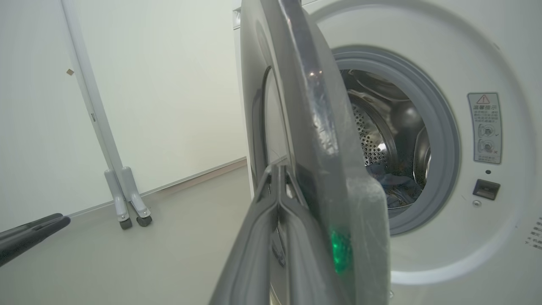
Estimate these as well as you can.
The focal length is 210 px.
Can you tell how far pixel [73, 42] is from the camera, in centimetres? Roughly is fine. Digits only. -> 85
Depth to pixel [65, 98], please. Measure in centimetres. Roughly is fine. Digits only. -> 87
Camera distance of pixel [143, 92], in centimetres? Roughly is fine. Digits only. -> 105
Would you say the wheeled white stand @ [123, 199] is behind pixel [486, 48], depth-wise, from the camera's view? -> yes
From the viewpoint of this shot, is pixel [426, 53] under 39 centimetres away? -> yes
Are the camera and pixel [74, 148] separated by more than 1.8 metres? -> no
